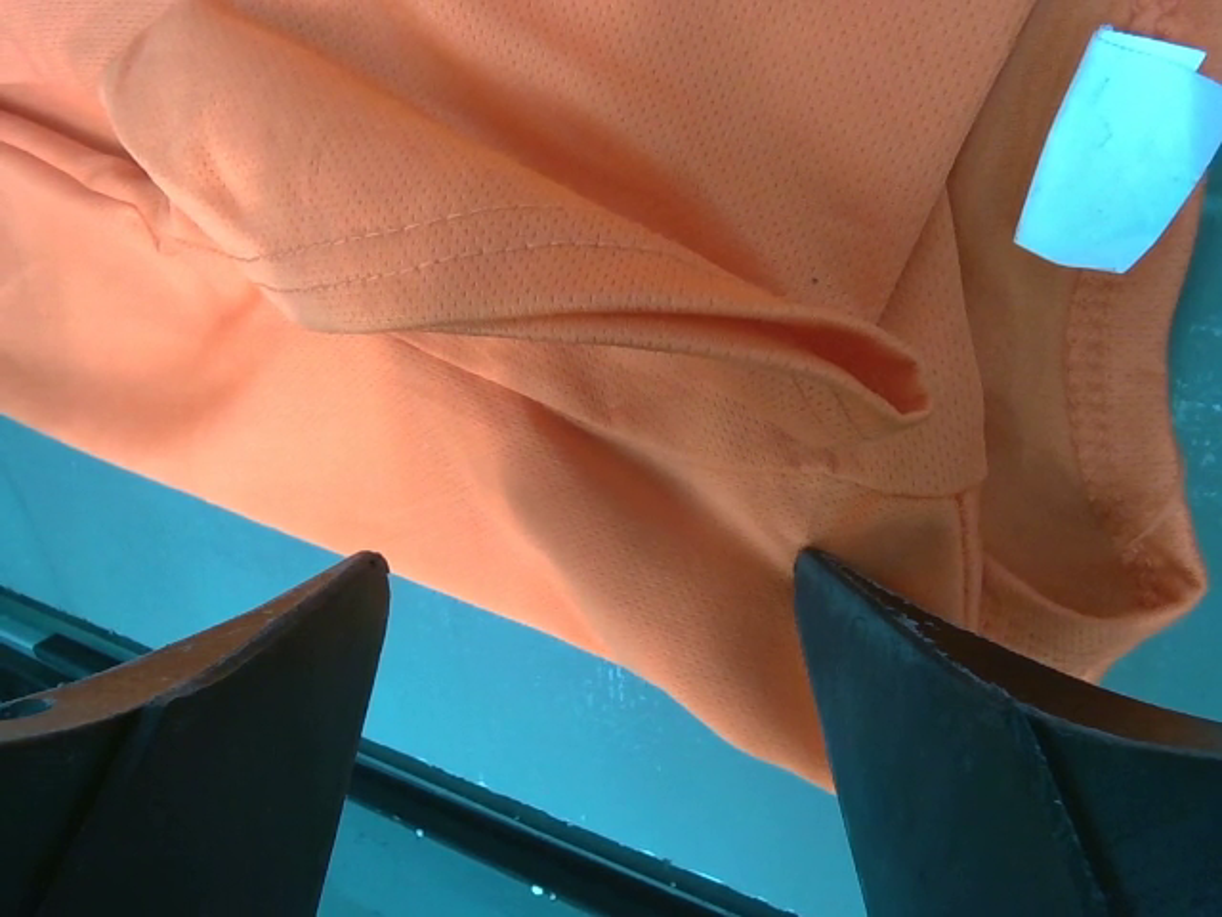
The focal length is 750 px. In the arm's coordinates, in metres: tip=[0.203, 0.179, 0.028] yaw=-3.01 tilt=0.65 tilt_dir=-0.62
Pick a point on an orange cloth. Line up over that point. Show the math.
Orange cloth: pixel (579, 306)
Going straight down, the gripper lands at: (592, 566)
Offset right in the image ≈ 0.006 m
Offset up in the image ≈ 0.056 m
Image right, in the arm's axes = (cos(yaw), sin(yaw)) = (cos(-3.01), sin(-3.01)) = (-0.991, -0.131)
Image up, in the arm's axes = (-sin(yaw), cos(yaw)) = (0.131, -0.991)
Move = offset right * image right + offset up * image up = 0.006 * (-0.991, -0.131) + 0.056 * (0.131, -0.991) = (0.001, -0.056) m
New position = tip + move = (0.203, 0.179) + (0.001, -0.056) = (0.204, 0.123) m
Distance to move = sqrt(0.001^2 + (-0.056)^2) = 0.056 m
Lined up already (within 0.02 m)? 0.056 >= 0.02, so no
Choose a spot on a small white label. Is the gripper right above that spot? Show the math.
Small white label: pixel (1135, 138)
Going straight down, the gripper lands at: (592, 566)
Offset right in the image ≈ 0.072 m
Offset up in the image ≈ 0.080 m
Image right, in the arm's axes = (cos(yaw), sin(yaw)) = (cos(-3.01), sin(-3.01)) = (-0.991, -0.131)
Image up, in the arm's axes = (-sin(yaw), cos(yaw)) = (0.131, -0.991)
Move = offset right * image right + offset up * image up = 0.072 * (-0.991, -0.131) + 0.080 * (0.131, -0.991) = (-0.061, -0.089) m
New position = tip + move = (0.203, 0.179) + (-0.061, -0.089) = (0.142, 0.090) m
Distance to move = sqrt((-0.061)^2 + (-0.089)^2) = 0.108 m
Lined up (within 0.02 m)? 0.108 >= 0.02, so no
